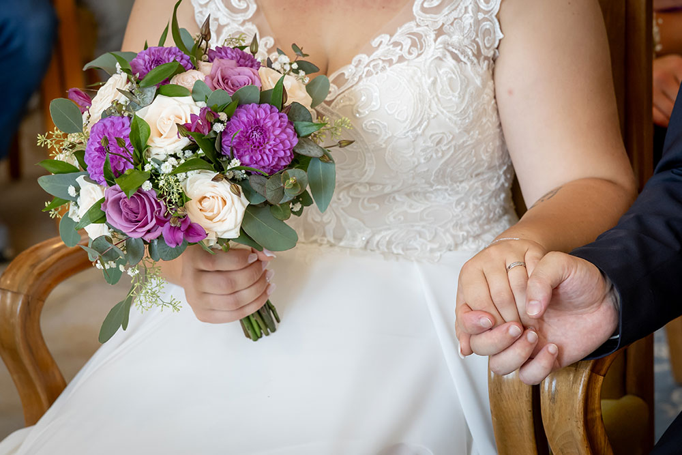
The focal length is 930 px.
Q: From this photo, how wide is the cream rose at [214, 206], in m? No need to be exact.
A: My estimate is 0.08 m.
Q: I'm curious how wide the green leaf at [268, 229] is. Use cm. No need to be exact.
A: I'd put it at 3 cm.
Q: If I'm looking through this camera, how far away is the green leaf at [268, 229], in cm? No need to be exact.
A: Its depth is about 102 cm.
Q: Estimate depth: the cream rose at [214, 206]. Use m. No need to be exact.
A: Roughly 0.97 m.
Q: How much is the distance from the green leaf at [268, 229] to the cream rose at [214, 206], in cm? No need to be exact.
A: That's roughly 8 cm.
